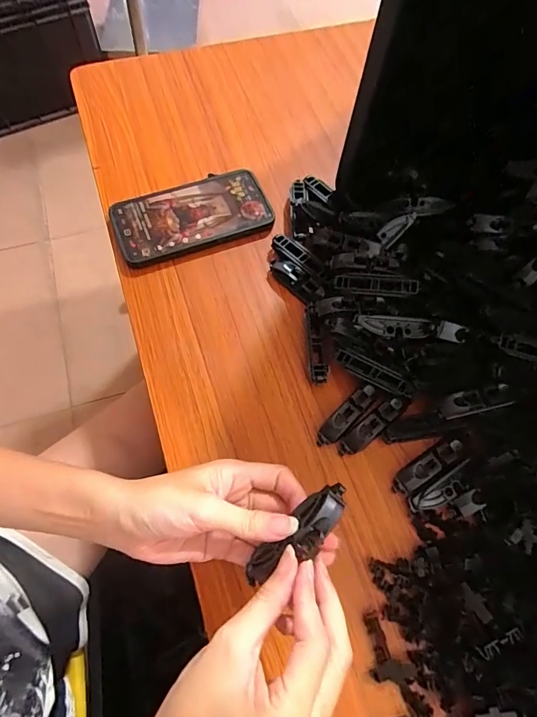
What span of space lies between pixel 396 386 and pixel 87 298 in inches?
38.97

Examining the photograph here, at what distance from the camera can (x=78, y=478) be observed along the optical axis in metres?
0.27

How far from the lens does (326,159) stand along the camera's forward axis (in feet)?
1.74

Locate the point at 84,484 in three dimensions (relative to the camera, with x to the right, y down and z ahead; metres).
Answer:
(-0.117, 0.080, 0.270)

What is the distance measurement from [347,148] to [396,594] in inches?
15.33

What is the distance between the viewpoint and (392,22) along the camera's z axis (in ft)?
0.99

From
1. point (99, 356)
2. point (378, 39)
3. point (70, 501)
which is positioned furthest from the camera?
point (99, 356)

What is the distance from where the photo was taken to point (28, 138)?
1327 millimetres

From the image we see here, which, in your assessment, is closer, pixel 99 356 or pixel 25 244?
pixel 99 356

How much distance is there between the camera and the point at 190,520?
24.9 centimetres

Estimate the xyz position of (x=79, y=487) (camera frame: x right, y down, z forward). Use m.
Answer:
(-0.120, 0.081, 0.269)

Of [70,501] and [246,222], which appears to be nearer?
[70,501]

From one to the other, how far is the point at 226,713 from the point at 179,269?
0.35m

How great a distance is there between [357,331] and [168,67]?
457mm

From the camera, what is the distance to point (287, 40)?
596mm

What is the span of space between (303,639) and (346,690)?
0.431 feet

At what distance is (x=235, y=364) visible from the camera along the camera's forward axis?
1.284 ft

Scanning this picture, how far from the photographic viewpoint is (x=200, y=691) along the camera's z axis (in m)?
0.21

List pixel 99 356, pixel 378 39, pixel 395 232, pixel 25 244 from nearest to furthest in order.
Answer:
pixel 378 39, pixel 395 232, pixel 99 356, pixel 25 244

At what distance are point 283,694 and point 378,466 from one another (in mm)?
196

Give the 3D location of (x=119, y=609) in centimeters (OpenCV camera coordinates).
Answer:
(-20.3, 34.2, 58.0)

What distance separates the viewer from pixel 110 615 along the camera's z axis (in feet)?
1.88

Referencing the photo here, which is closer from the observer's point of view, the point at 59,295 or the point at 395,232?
the point at 395,232
